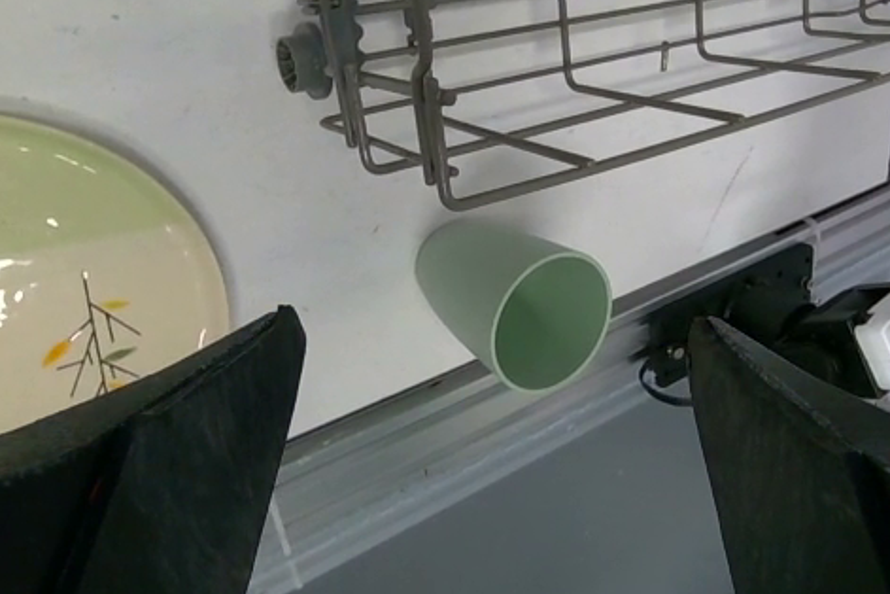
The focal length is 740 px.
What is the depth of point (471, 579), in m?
0.549
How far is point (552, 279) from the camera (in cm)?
42.0
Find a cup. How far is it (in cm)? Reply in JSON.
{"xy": [528, 301], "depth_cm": 43.8}
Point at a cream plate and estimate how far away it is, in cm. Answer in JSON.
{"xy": [68, 279], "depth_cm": 33.3}
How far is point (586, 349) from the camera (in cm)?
40.4
